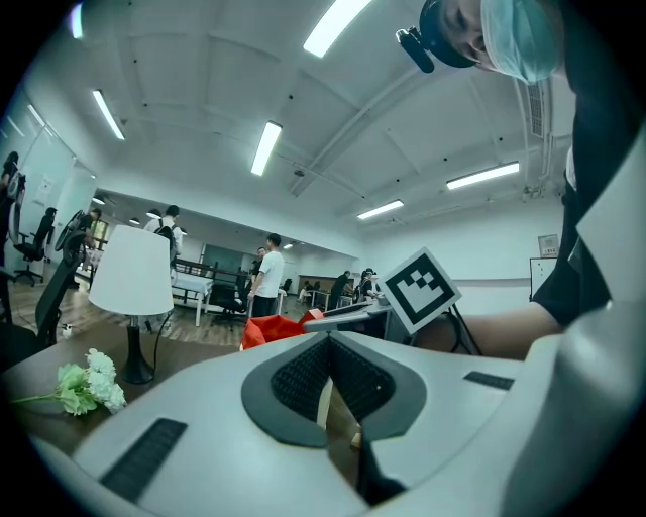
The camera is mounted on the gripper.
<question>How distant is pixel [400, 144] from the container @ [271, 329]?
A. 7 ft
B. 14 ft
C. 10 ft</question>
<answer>C. 10 ft</answer>
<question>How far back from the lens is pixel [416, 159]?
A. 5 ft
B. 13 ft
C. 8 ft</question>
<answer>C. 8 ft</answer>
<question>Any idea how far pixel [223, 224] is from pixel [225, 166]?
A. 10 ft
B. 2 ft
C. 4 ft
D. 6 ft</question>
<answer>D. 6 ft</answer>
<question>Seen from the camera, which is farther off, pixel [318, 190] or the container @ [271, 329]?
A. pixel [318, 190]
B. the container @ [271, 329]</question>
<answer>A. pixel [318, 190]</answer>
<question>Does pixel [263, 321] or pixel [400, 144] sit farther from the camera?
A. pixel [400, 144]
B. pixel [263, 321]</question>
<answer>A. pixel [400, 144]</answer>
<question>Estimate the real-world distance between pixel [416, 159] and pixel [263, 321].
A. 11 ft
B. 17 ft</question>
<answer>A. 11 ft</answer>
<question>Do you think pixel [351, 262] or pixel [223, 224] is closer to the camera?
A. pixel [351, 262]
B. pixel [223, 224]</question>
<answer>B. pixel [223, 224]</answer>
